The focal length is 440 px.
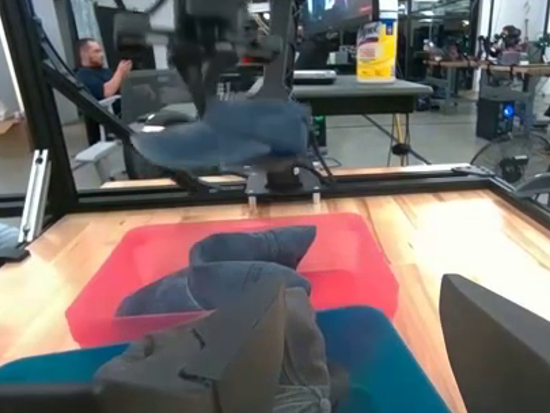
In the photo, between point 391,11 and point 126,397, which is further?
point 391,11

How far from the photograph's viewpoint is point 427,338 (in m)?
0.377

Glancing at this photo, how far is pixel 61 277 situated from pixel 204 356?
1.775 ft

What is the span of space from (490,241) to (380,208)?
0.600 ft

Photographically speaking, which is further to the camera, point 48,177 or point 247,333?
point 48,177

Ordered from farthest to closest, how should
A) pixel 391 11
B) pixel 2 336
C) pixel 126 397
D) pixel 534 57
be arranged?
pixel 534 57, pixel 391 11, pixel 2 336, pixel 126 397

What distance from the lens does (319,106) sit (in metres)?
1.118

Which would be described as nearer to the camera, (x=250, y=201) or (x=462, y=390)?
(x=462, y=390)

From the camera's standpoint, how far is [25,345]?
42.5 centimetres

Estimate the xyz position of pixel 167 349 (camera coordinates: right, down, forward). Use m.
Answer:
(-0.016, 0.022, 0.069)

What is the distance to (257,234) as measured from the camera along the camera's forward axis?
0.467m

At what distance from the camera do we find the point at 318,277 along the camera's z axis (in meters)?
0.479

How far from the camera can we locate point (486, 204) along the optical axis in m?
0.674

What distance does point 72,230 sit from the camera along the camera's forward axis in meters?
0.682

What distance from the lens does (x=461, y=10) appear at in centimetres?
473.0

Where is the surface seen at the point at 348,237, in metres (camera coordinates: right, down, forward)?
(0.085, 0.035, 0.500)

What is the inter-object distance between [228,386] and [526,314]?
54 mm

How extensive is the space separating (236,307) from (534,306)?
427 millimetres

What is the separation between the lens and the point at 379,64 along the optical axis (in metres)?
1.177

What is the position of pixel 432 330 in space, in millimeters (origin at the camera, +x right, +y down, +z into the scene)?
(145, 114, 388)

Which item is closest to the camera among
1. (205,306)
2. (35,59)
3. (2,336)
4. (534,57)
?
(205,306)

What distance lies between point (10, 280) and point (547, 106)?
498.4 centimetres
